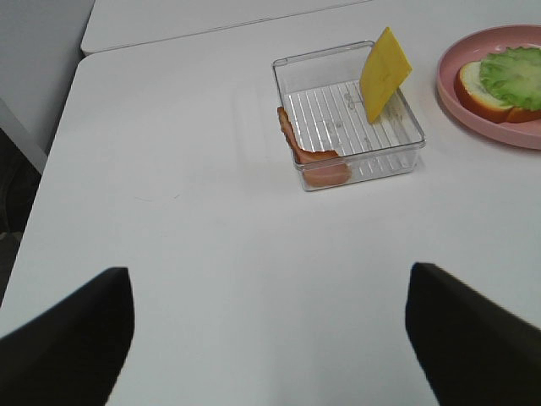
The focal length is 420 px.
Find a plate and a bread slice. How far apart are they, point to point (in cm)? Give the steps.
Plate: pixel (474, 46), depth ~ 54.2 cm
Bread slice: pixel (472, 95), depth ~ 47.6 cm
Offset in the image plane ~ 8.4 cm
Depth offset = 54.2 - 47.6 = 6.6 cm
Total distance = sqrt(offset in the image plane**2 + depth offset**2) = sqrt(8.4**2 + 6.6**2) = 10.7 cm
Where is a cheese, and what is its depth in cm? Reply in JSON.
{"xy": [385, 69], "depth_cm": 48.3}
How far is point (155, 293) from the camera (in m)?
0.40
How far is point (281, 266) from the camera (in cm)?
39.8
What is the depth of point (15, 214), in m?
0.74
